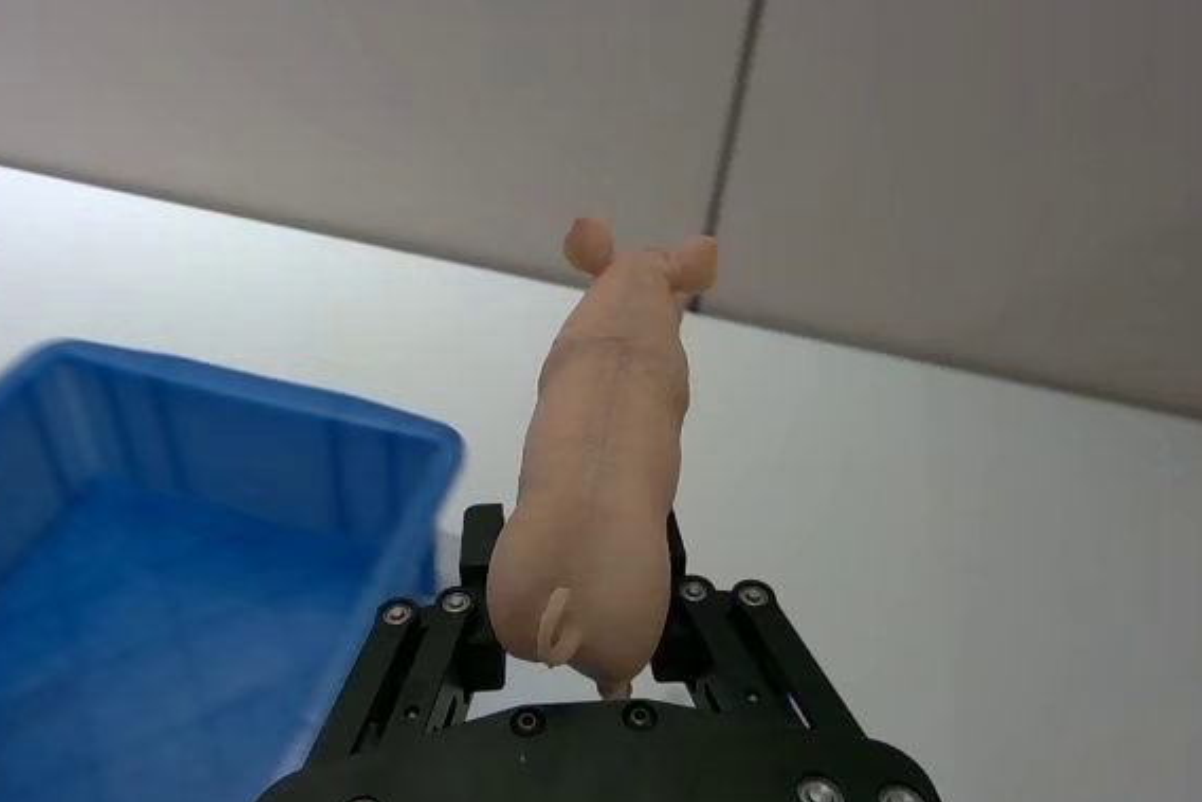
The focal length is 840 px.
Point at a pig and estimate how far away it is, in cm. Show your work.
Pixel: (612, 426)
Endpoints: (525, 445), (680, 472)
Size in pixels = √((680 − 525)² + (472 − 445)²) = 157 px
True size ≈ 2.8 cm
Depth = focal length × true size / size in pixels = 840 × 2.8 / 157 = 15.0 cm
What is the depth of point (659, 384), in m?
0.156
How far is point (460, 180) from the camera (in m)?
0.522
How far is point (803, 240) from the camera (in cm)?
48.2
